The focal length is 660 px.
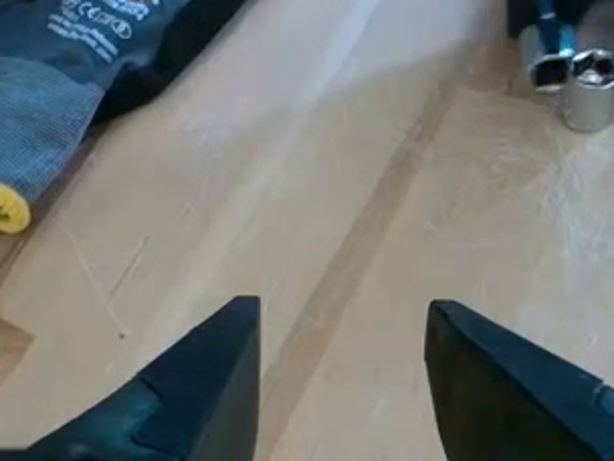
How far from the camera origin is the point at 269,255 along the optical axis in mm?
207

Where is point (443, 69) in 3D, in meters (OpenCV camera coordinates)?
(0.047, -0.056, 0.232)

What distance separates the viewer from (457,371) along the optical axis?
0.296 feet

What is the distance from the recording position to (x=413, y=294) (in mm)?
191

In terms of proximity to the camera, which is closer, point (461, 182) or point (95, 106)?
point (461, 182)

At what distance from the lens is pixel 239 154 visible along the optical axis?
0.754ft

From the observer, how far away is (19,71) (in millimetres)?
242

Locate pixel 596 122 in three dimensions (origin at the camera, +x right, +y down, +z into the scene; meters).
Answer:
(0.088, -0.033, 0.204)

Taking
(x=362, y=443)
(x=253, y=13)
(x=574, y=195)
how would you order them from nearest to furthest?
(x=362, y=443), (x=574, y=195), (x=253, y=13)

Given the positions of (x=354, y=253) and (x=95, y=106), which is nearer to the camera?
(x=354, y=253)

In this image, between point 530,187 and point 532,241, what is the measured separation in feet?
0.062

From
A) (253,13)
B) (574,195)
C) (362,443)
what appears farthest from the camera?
(253,13)

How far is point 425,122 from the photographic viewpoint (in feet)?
0.728

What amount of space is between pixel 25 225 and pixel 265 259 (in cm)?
8.4

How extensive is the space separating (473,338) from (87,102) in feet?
0.621

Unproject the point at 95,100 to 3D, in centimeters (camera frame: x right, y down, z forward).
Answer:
(-7.8, -4.8, 23.6)

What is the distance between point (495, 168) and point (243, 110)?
92mm

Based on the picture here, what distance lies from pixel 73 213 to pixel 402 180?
116 millimetres

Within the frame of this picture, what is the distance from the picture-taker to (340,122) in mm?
229

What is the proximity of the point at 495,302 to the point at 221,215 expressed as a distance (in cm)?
9.1

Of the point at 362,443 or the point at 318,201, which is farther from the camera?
the point at 318,201

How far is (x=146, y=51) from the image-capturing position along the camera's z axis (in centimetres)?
24.9

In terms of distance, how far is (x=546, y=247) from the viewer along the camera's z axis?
0.191 m
